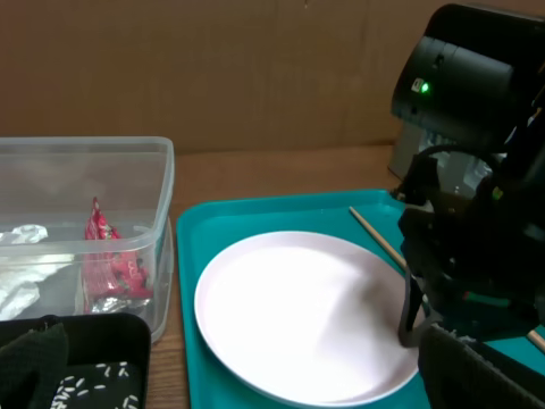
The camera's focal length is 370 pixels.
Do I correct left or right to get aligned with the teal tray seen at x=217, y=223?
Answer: left
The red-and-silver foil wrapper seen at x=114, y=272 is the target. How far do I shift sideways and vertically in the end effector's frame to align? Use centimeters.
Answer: left by 8.3 centimeters / down by 7.0 centimeters
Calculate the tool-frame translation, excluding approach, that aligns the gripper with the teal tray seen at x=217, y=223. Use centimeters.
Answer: left by 3.2 centimeters / down by 13.4 centimeters
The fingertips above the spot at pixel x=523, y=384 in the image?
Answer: yes
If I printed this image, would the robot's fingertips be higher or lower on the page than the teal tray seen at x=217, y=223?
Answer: lower
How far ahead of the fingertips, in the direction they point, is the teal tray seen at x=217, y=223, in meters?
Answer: about 0.304 meters
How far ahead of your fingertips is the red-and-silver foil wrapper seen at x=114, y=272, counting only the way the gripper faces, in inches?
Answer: about 4.8 inches
